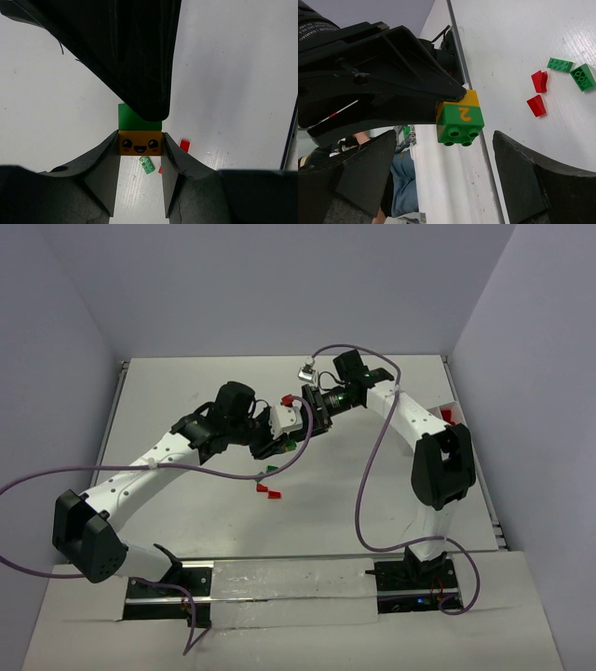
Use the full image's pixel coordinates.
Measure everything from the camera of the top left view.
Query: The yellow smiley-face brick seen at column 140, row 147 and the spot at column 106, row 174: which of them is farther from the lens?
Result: yellow smiley-face brick seen at column 140, row 147
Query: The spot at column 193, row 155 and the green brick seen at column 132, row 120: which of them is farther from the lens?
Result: spot at column 193, row 155
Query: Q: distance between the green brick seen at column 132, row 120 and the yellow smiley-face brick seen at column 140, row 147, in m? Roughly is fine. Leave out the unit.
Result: 0.02
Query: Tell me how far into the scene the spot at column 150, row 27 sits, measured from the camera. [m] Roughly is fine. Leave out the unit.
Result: 0.07
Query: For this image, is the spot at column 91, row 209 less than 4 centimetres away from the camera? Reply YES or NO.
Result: NO.
